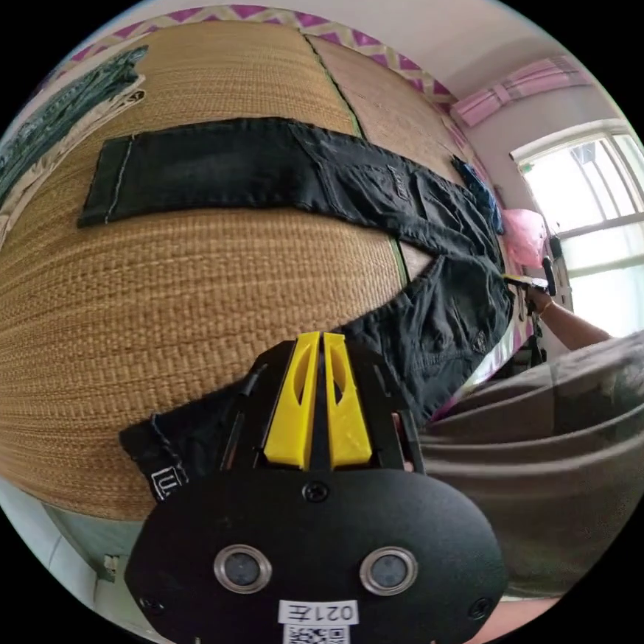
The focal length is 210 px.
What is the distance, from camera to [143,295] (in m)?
0.156

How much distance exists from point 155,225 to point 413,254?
0.384 m

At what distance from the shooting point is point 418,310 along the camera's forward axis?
300mm

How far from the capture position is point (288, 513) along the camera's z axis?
0.038 meters

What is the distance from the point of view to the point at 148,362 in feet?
0.497

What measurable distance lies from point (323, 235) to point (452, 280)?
30.6 cm

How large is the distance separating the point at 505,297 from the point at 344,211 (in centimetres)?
67.1

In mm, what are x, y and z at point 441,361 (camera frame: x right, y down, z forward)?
(214, 68, 331)

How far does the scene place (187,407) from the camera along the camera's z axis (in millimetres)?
154

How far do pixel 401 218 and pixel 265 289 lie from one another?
26.4cm

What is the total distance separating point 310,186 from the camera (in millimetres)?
242

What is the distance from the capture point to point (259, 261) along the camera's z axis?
0.699 feet

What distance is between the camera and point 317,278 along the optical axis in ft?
0.794

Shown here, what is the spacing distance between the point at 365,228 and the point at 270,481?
1.051 ft

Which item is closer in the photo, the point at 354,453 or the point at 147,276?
the point at 354,453

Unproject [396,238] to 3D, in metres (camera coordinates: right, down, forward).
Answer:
(0.126, -0.144, 0.327)

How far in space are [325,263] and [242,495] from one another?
24.1 cm

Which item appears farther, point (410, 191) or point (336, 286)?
point (410, 191)

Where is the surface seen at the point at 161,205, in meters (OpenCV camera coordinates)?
(-0.172, -0.127, 0.163)

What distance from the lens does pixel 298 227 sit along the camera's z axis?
0.785 feet

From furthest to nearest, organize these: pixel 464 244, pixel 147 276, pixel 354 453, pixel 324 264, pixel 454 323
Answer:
pixel 464 244 > pixel 454 323 > pixel 324 264 > pixel 147 276 > pixel 354 453

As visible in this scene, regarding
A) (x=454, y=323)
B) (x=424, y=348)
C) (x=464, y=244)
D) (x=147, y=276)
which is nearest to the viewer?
(x=147, y=276)

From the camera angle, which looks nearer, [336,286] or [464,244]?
[336,286]
